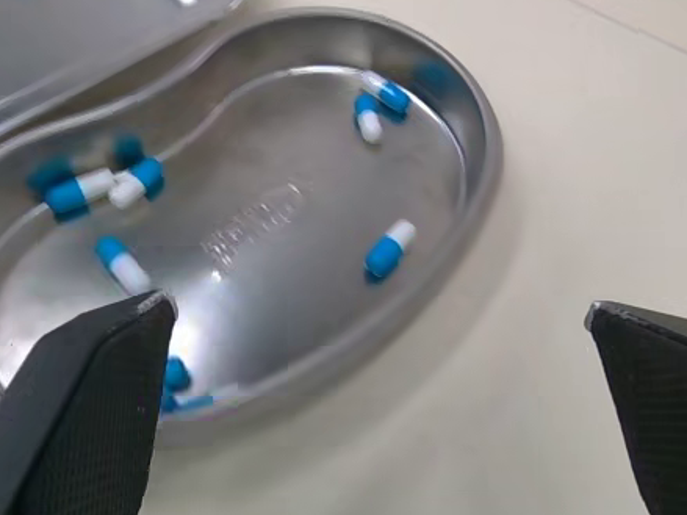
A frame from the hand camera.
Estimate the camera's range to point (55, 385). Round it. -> about 7 centimetres
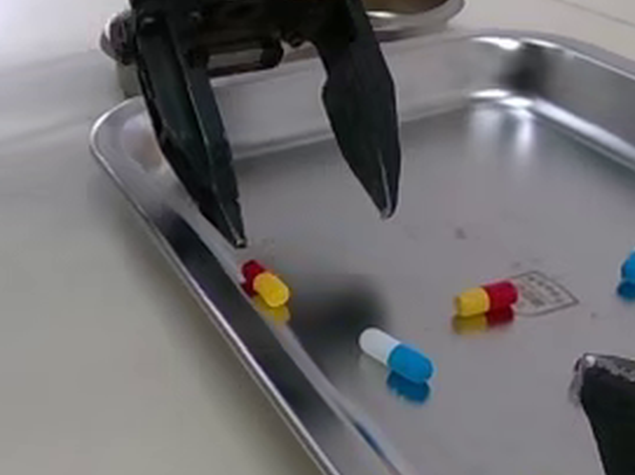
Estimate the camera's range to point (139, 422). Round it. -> about 23 centimetres
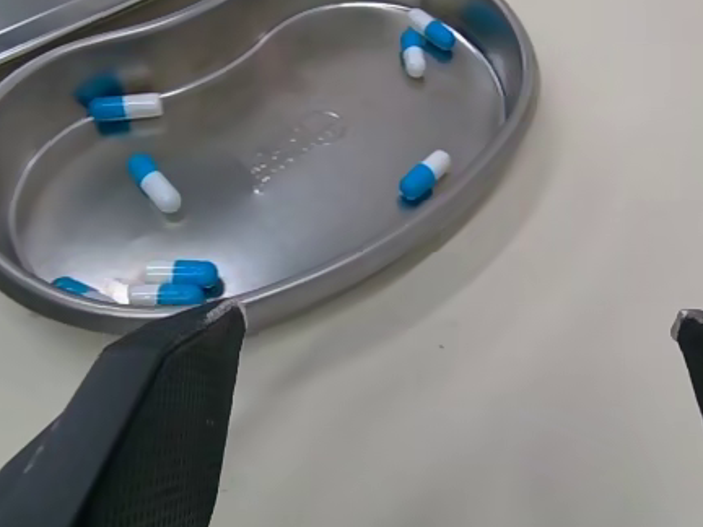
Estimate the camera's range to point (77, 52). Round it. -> about 20 centimetres
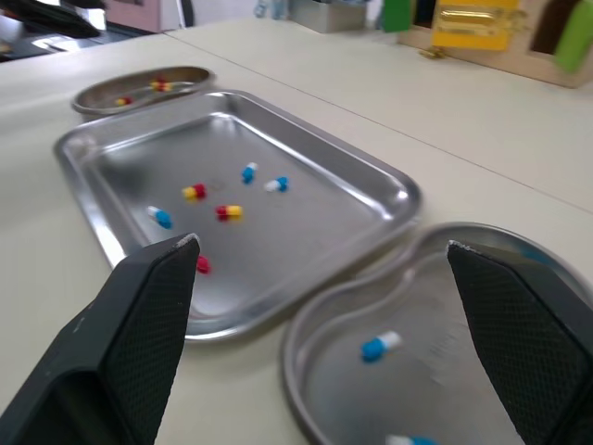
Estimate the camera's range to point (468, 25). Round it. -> about 51 centimetres
